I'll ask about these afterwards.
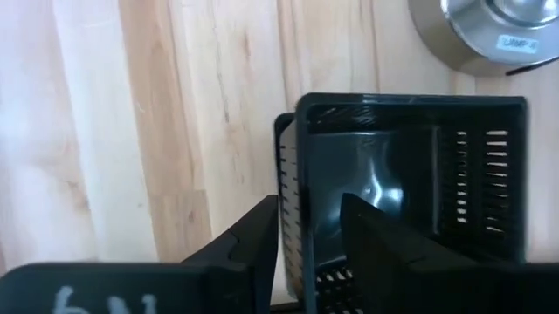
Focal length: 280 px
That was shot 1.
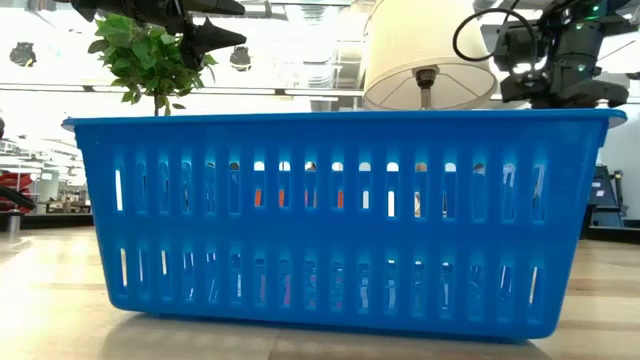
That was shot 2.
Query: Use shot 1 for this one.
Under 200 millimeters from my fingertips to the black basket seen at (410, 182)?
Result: yes
